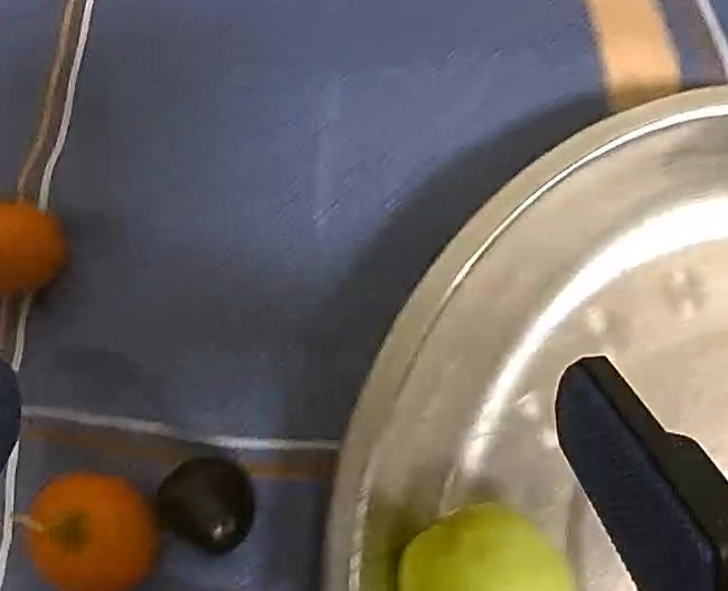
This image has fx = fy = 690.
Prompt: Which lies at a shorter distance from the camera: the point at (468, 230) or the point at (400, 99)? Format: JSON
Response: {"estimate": "point at (468, 230)"}

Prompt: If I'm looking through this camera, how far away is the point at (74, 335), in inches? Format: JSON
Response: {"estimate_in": 8.1}

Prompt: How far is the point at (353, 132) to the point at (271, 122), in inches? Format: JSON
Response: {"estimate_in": 1.1}

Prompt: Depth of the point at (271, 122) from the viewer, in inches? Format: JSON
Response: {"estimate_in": 8.6}

